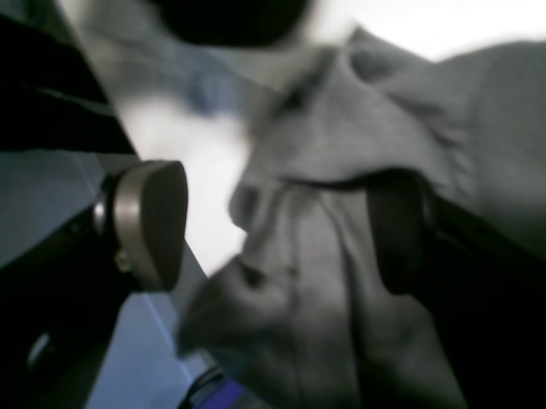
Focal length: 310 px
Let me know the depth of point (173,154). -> Its depth is about 24.3 centimetres.
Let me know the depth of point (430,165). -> Its depth is about 11.1 centimetres.
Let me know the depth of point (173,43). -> Its depth is about 22.2 centimetres.
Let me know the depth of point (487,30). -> Its depth is about 13.2 centimetres.
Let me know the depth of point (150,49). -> Its depth is about 23.5 centimetres.
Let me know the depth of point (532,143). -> Its depth is about 10.3 centimetres.
